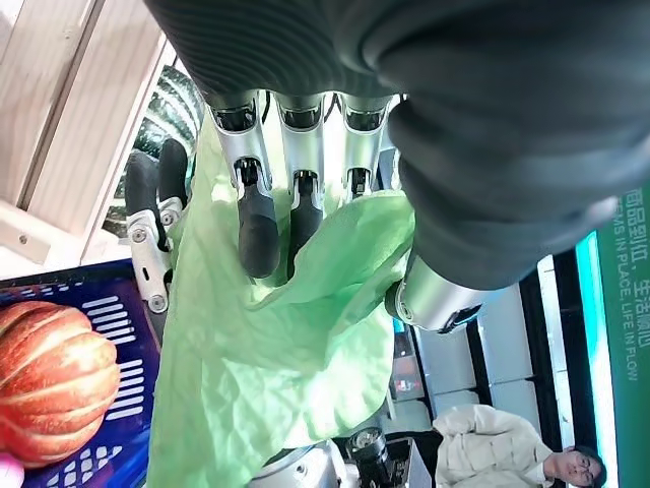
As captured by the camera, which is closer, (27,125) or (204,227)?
(204,227)

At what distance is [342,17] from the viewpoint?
0.051 m

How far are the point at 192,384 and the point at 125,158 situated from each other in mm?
289

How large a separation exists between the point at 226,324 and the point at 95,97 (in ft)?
1.041

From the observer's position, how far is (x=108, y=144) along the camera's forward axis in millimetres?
311

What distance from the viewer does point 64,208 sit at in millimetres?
311

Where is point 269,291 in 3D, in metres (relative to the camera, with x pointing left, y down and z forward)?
(0.024, 0.011, 0.124)

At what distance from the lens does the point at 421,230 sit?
2.87 inches

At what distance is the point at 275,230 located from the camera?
0.382ft

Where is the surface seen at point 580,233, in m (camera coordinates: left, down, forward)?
(-0.047, -0.006, 0.060)

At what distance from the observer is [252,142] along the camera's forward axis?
113 millimetres

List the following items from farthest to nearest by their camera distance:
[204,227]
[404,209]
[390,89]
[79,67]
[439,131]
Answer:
[79,67] → [204,227] → [404,209] → [390,89] → [439,131]

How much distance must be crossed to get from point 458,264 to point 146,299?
14.4 cm

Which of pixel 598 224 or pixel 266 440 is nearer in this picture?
pixel 598 224

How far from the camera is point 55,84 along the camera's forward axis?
302mm

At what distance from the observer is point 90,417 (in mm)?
265

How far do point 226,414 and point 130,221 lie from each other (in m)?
0.104

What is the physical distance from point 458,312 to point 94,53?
39.3 cm

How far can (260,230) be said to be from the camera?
0.112 m

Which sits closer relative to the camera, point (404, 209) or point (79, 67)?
point (404, 209)

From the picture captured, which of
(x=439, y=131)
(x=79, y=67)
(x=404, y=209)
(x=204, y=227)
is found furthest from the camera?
(x=79, y=67)

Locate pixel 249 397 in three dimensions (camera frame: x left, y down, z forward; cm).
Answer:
(3.2, 5.2, 12.4)

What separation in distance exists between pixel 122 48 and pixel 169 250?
0.262 meters
